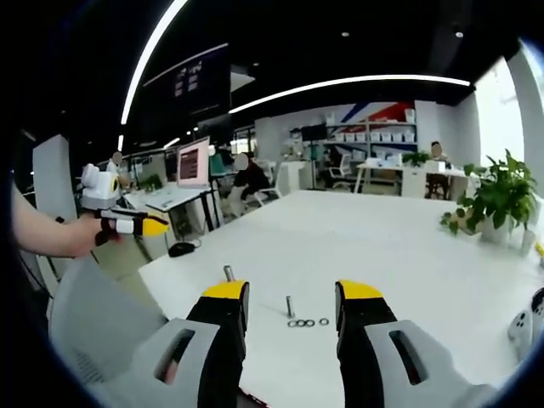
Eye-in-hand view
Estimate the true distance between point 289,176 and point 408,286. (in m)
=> 3.60 m
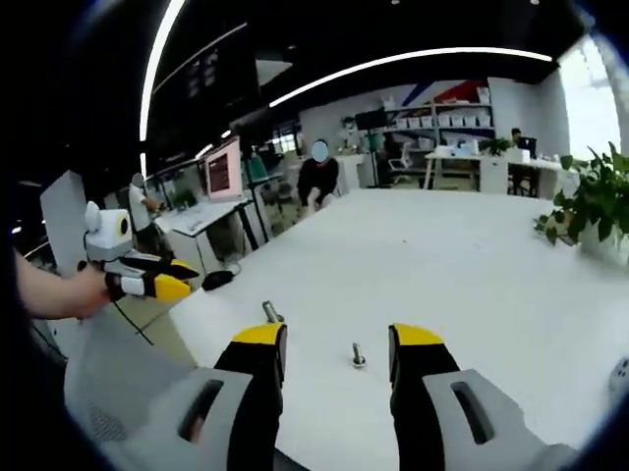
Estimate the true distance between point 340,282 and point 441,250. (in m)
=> 0.29 m
